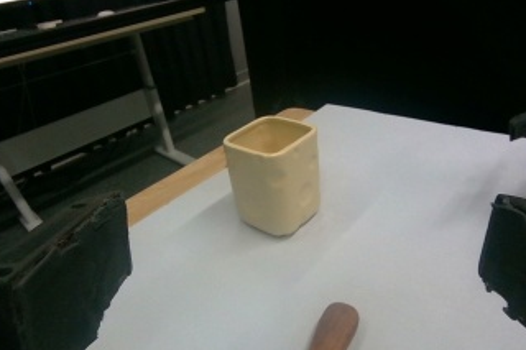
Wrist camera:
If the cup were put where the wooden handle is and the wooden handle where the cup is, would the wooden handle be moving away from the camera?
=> yes
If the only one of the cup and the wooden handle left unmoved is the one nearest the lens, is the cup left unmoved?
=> no
